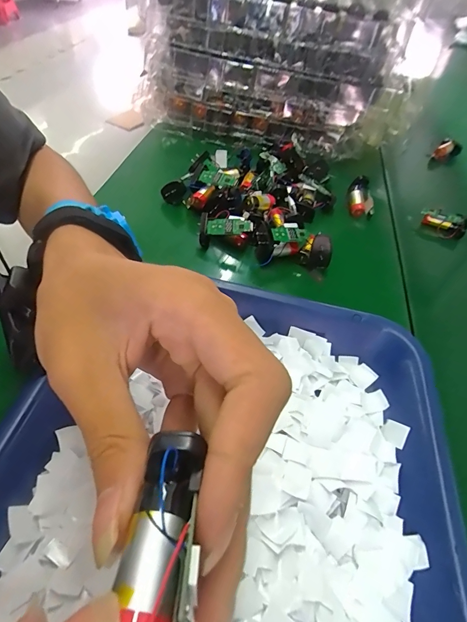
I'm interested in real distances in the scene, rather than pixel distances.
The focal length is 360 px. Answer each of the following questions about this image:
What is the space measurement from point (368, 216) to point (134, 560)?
16.62 inches

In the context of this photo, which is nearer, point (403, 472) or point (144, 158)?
point (403, 472)

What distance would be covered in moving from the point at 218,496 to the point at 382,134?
635 mm

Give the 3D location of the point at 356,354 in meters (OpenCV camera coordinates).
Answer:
(0.096, 0.034, 0.282)

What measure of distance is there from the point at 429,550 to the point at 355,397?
97 millimetres

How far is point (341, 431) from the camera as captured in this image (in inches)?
9.16

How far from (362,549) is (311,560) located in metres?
0.03

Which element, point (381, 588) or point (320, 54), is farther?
point (320, 54)

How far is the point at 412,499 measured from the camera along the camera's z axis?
20.9 centimetres

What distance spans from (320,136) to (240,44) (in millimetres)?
148

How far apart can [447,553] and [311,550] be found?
0.07 meters

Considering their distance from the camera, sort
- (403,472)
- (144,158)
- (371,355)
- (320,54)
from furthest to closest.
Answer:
(144,158) > (320,54) > (371,355) > (403,472)

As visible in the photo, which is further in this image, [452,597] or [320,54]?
[320,54]

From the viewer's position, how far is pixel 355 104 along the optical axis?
0.43 m

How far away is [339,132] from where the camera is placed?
475 mm

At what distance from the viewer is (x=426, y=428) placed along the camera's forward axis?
0.23 meters

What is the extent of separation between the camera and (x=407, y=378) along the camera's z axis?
0.26m

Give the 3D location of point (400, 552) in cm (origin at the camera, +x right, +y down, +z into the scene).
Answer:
(8.7, 12.5, 18.8)

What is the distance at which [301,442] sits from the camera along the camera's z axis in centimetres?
22.3

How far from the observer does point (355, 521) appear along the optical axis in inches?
7.74

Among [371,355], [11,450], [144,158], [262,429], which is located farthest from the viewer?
[144,158]

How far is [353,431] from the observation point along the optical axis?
0.23 metres

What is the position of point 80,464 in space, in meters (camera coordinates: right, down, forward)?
(-0.087, 0.087, 0.202)
